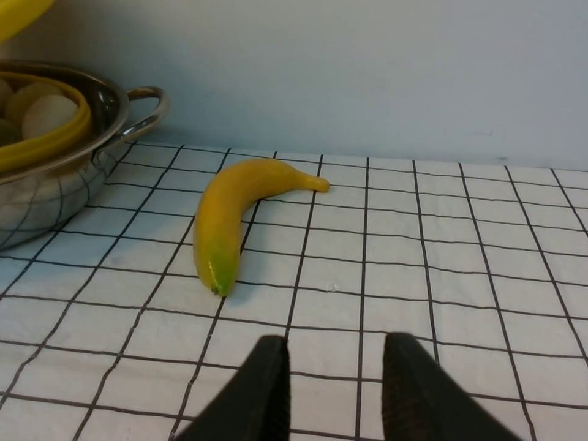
- camera depth of the surface at (250, 62): 54.5 centimetres
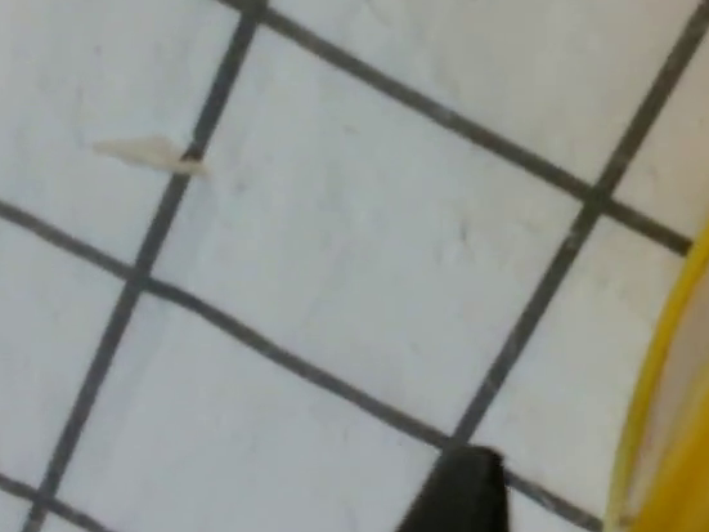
- camera depth of the surface at (577, 376): 14.4 centimetres
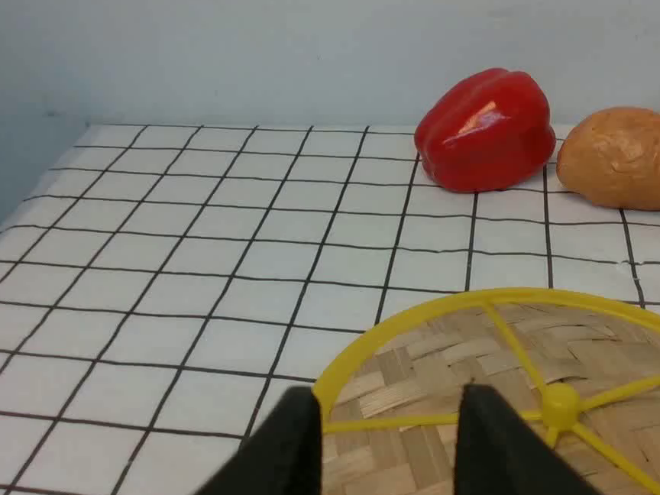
- camera depth of the surface at (25, 144): 58.3 centimetres
